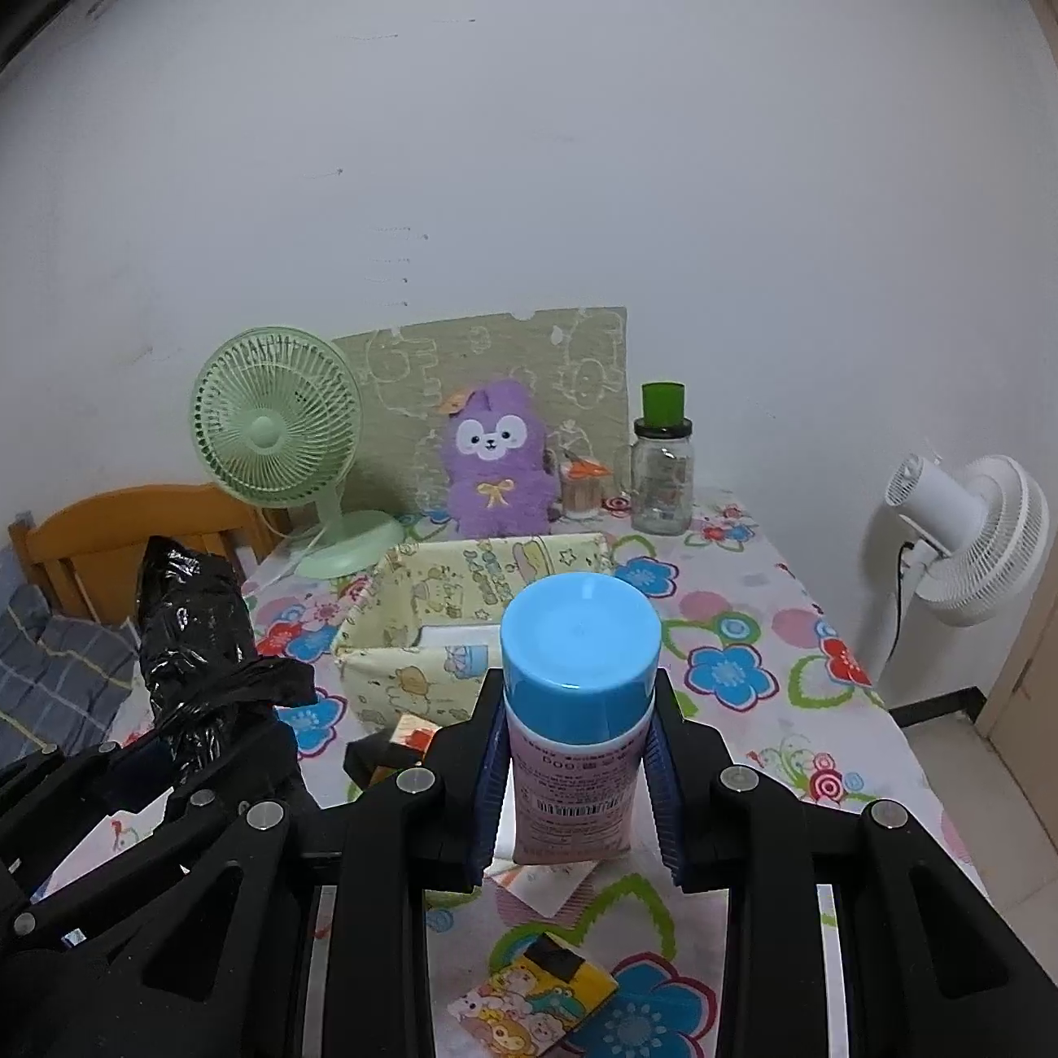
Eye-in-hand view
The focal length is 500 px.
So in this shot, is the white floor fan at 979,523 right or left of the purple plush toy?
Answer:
Right
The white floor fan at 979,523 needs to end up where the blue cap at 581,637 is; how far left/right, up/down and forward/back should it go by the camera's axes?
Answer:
Left 60.8 centimeters, then down 6.4 centimeters, then back 49.4 centimeters
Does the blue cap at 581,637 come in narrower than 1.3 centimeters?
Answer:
Nope
